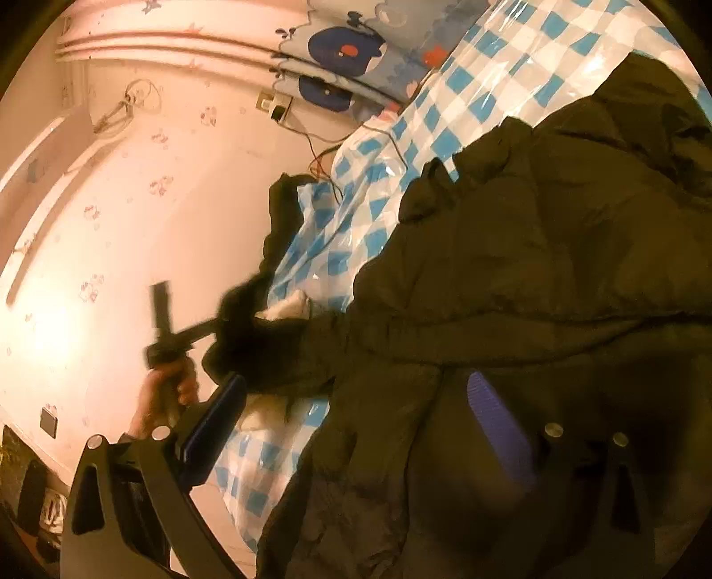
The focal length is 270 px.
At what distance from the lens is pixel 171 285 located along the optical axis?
2.609 ft

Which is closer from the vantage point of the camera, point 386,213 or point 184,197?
point 386,213

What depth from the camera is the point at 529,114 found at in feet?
0.780

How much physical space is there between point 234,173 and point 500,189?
116.9 cm

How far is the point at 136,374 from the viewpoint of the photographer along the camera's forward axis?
2.097ft

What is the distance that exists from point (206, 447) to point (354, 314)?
332 mm

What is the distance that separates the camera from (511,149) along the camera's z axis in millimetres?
224

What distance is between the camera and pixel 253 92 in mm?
845

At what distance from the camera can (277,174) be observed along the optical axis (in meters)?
1.131

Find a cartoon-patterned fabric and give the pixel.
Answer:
[342,45]

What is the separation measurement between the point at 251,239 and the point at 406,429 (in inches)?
38.65

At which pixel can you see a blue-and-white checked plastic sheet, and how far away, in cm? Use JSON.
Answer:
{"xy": [502, 88], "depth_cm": 28.3}

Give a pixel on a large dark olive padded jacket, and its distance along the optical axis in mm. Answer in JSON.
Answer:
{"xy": [534, 276], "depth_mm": 139}

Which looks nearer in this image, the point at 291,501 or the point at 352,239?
the point at 291,501

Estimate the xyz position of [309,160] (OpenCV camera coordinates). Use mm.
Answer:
(-217, -607, 1082)

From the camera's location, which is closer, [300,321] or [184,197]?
[300,321]

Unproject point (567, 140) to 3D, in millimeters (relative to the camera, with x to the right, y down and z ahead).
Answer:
(170, -129, 144)

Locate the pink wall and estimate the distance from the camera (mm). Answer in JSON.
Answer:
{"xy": [134, 222], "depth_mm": 776}

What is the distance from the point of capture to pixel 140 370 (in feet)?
2.136

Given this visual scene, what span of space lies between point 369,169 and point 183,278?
720 millimetres

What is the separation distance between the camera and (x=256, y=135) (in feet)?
3.352

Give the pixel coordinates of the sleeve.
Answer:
(267, 352)
